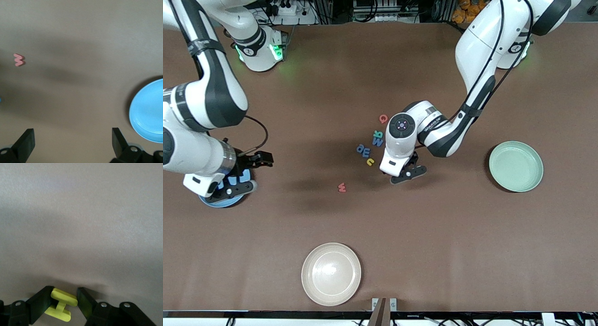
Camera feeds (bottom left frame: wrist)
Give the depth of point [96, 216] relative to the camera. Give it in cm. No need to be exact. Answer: ~14cm
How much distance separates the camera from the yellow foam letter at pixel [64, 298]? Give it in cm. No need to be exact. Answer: ~14cm
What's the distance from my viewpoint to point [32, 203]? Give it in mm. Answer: ~133mm
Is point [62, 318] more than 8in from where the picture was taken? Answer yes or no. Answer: no
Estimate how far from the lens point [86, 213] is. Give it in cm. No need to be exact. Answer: ~14cm
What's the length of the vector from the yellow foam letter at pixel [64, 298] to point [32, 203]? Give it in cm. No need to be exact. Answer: ~11cm
